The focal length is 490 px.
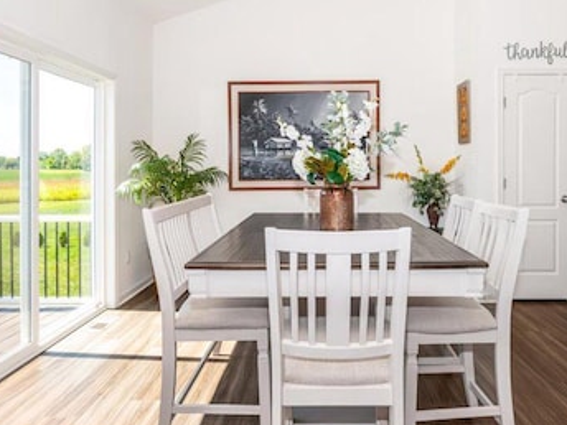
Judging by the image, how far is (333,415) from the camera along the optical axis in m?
2.34

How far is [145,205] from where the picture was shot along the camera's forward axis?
4826mm

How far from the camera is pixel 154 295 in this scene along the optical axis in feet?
15.7

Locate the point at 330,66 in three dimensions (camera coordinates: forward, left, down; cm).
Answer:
(503, -50, -154)

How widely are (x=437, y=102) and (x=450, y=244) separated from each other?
10.2 feet

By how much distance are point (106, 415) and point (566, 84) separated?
410 centimetres

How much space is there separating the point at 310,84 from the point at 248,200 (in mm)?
1384

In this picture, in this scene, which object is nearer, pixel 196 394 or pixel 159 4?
pixel 196 394

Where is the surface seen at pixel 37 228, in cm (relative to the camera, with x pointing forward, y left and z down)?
(337, 159, 8)

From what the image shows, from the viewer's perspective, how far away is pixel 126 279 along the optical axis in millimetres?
4662

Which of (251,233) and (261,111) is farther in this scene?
(261,111)

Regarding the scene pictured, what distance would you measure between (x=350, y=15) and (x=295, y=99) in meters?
1.06

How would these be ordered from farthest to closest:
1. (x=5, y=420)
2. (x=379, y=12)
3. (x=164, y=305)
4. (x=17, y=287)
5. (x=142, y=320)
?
(x=379, y=12) → (x=142, y=320) → (x=17, y=287) → (x=5, y=420) → (x=164, y=305)

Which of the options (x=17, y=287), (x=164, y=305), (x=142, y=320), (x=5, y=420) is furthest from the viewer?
(x=142, y=320)

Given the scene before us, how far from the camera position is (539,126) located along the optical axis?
13.3ft

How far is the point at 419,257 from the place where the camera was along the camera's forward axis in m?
1.95

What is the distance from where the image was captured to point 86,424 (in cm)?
249

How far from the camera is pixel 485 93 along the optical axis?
13.4 feet

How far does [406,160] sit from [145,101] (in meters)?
2.75

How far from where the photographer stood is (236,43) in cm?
513

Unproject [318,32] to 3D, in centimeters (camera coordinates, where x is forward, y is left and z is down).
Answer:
(501, -38, -190)

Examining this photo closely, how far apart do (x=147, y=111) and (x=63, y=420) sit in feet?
10.9

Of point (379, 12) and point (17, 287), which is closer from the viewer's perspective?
point (17, 287)
